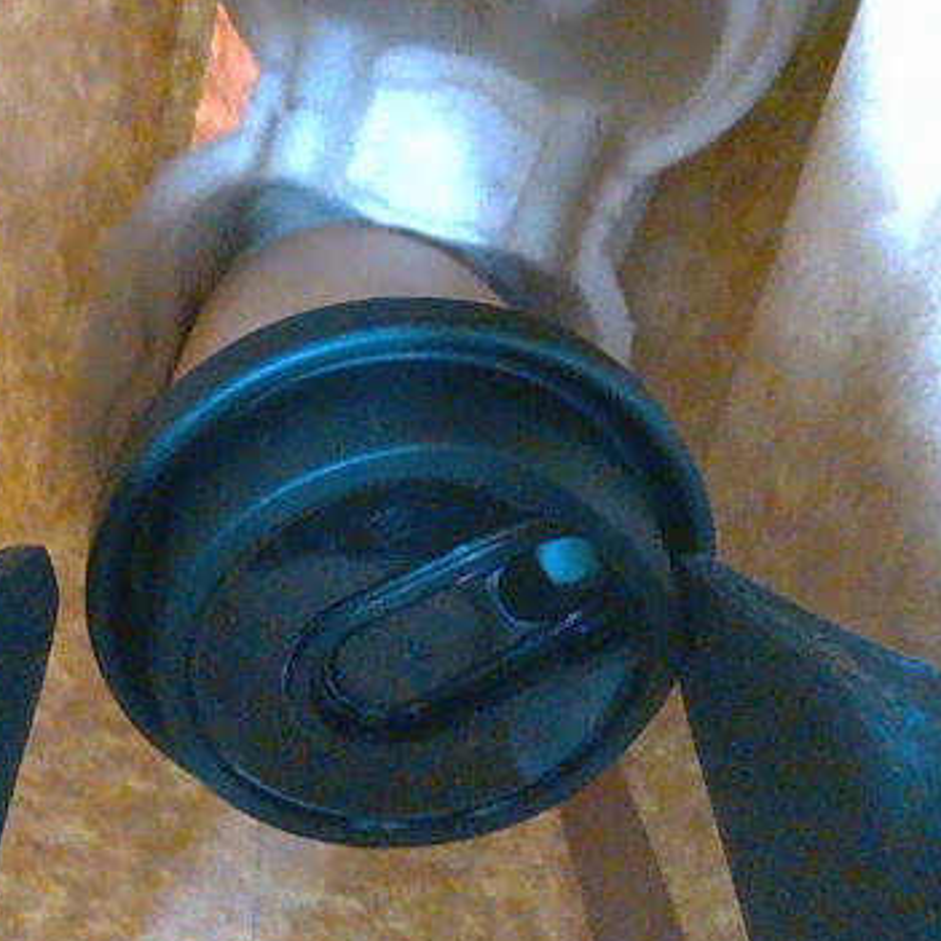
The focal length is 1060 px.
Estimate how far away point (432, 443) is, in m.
0.119
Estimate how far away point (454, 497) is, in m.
0.127
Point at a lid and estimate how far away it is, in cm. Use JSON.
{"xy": [384, 609], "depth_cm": 13.0}
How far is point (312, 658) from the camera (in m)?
0.133
